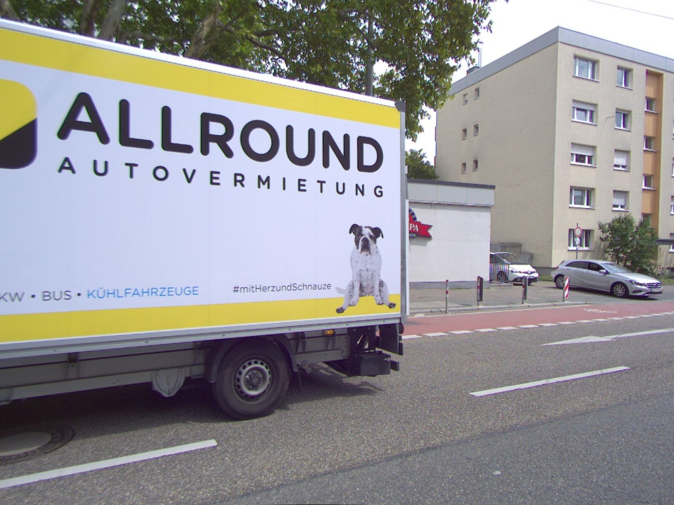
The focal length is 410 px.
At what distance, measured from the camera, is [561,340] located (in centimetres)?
768

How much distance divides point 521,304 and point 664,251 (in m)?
27.2

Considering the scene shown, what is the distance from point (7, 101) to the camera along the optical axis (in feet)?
9.09

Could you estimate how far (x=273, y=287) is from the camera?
3773mm

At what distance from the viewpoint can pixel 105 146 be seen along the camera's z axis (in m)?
3.04

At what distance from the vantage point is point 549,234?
91.6 ft

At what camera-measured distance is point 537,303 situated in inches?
553

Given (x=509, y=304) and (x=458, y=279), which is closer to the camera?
(x=509, y=304)

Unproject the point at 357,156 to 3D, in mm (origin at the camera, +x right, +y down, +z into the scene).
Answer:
(205, -951, 4294)

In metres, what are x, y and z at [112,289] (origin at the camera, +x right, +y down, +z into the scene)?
(-1.72, 0.27, 3.09)

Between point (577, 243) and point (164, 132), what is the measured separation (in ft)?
104

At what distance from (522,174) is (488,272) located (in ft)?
32.9

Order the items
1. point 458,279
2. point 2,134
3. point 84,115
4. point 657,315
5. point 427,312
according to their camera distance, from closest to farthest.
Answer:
point 2,134, point 84,115, point 427,312, point 657,315, point 458,279

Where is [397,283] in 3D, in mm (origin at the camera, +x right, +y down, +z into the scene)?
(645, 321, 4477)

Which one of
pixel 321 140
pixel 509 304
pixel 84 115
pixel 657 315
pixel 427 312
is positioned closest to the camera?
pixel 84 115

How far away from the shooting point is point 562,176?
92.7 ft

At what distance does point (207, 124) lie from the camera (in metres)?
3.50

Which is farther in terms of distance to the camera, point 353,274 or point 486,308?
point 486,308

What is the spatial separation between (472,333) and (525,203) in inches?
957

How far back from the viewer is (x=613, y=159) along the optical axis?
3061 cm

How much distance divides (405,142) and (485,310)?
27.4 feet

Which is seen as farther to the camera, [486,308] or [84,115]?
[486,308]

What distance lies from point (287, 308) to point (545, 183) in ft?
93.9
